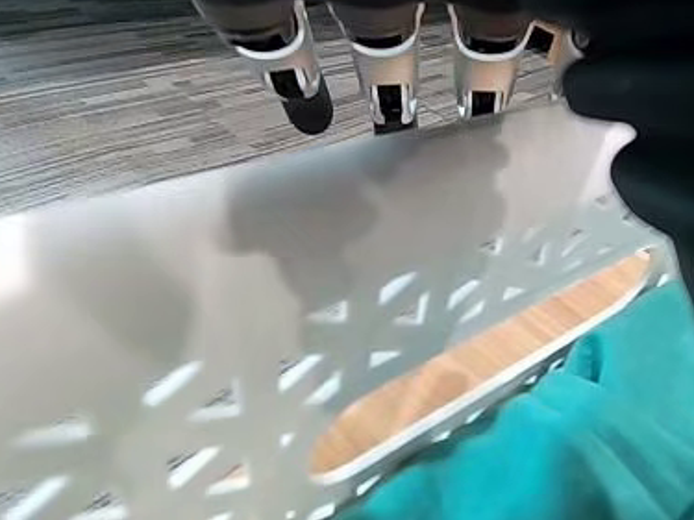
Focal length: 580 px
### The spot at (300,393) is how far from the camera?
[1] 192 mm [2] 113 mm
2

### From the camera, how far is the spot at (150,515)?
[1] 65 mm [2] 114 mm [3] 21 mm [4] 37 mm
2

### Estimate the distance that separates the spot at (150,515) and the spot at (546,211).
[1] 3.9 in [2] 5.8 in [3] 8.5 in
1

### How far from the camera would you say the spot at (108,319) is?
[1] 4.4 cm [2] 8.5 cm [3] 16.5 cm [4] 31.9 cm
2

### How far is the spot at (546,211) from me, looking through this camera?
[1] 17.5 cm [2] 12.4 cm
2

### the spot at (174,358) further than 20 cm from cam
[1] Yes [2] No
2

